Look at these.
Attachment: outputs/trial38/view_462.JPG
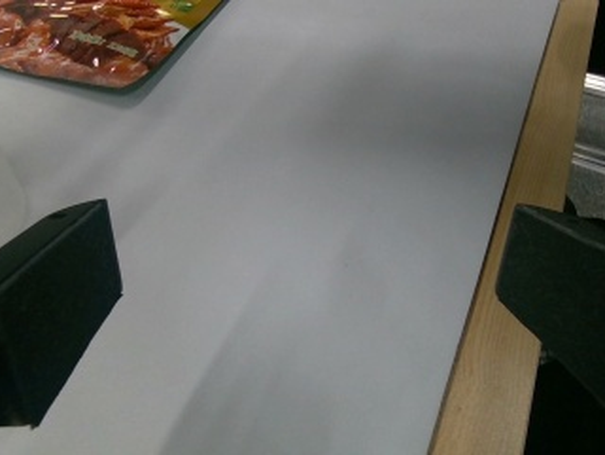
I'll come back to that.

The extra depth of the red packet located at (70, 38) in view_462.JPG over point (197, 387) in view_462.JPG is 4.0 in.
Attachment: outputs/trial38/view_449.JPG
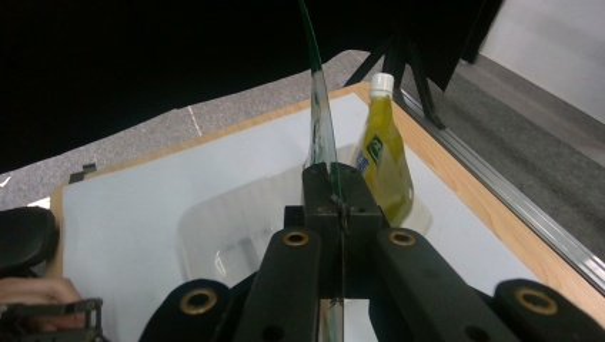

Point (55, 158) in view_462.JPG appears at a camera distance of 7.7 in.
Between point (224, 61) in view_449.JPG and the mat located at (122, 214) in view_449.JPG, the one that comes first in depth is the mat located at (122, 214) in view_449.JPG.
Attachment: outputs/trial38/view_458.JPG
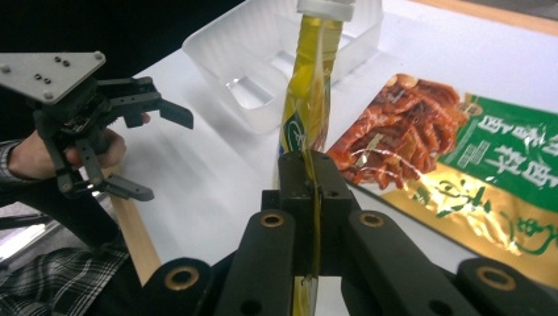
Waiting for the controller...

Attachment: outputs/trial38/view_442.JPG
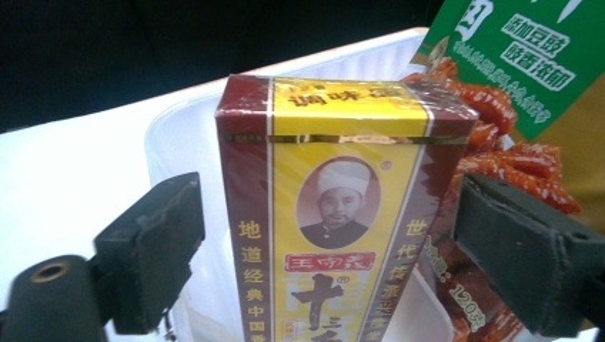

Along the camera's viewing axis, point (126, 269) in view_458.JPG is 14.5 in out.
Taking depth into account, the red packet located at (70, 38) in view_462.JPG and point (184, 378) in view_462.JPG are 8.6 in apart.
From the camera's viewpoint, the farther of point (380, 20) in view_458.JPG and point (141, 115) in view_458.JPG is point (380, 20) in view_458.JPG.
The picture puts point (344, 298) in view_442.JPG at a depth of 4.3 in.
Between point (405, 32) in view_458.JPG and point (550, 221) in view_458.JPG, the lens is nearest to point (550, 221) in view_458.JPG.
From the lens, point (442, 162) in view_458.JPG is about 10.4 in away.
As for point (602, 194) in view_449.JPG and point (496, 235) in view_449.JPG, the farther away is point (602, 194) in view_449.JPG.
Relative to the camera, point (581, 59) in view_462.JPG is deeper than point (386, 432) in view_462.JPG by 6.7 in.
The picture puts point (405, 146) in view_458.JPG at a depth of 11.2 in.
